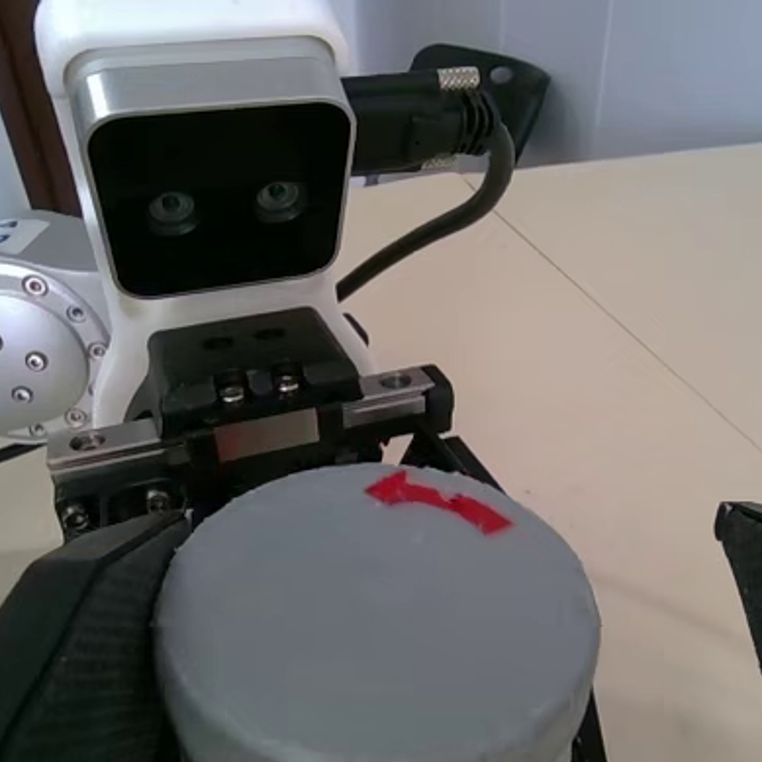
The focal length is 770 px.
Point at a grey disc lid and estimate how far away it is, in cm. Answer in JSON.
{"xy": [377, 665], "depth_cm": 7.4}
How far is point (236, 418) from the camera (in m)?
0.135
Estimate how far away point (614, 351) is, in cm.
44.0
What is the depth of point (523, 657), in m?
0.076
